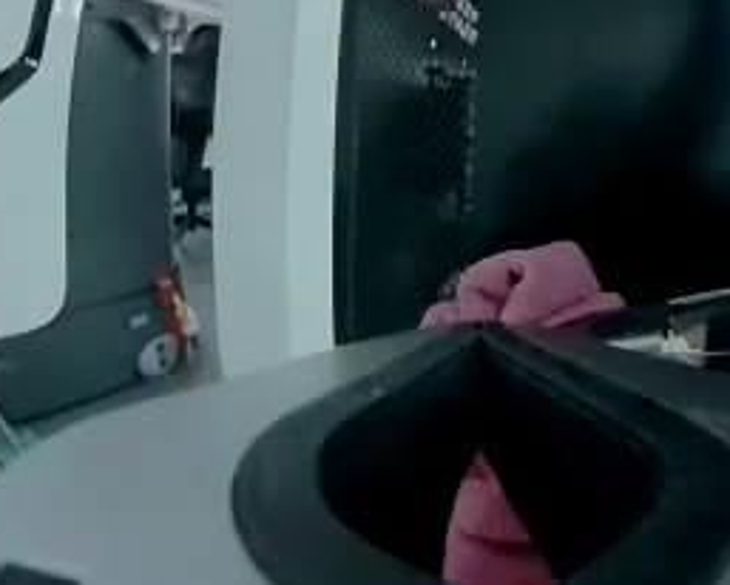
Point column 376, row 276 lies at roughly 0.241 m from the camera.
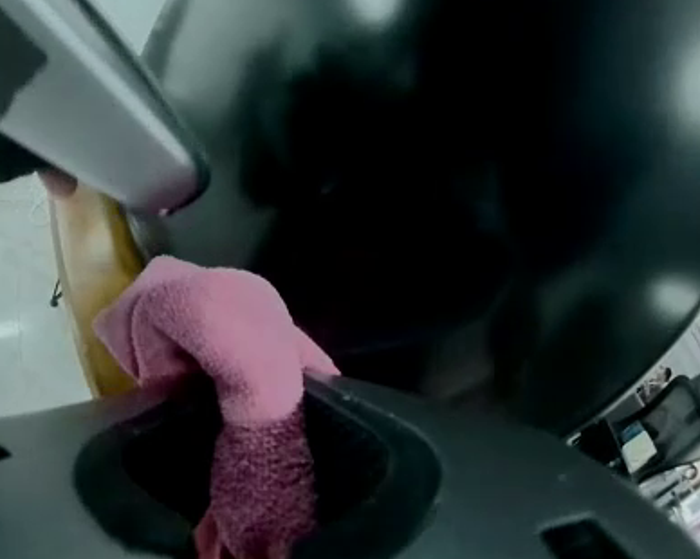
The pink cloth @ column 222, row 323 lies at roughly 0.079 m from the camera.
